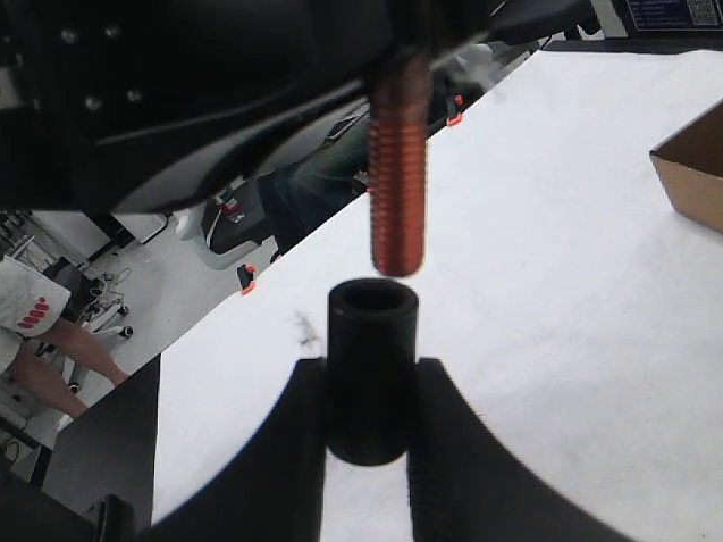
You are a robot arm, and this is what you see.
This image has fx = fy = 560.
is the surface at (174, 32) behind the surface at (170, 497) depth-wise
Yes or no?
=> No
Work out how far the surface at (311, 475) is from the camera's viewpoint. (Unit: inches) Round it. Answer in a sentence.
=> The surface at (311, 475) sits 3 inches from the camera.
What is the distance between the camera and the surface at (580, 161), in inches? Round it. Answer in a sentence.
=> The distance from the camera to the surface at (580, 161) comes out to 18 inches.
Depth to the surface at (434, 423), please. (Unit: inches) Round it. Answer in a sentence.
=> The depth at the surface at (434, 423) is 4 inches.
So which is further, the surface at (404, 34) or the surface at (629, 47)? Answer in a sentence.
=> In terms of distance to the camera, between the surface at (404, 34) and the surface at (629, 47) the larger belongs to the surface at (629, 47).
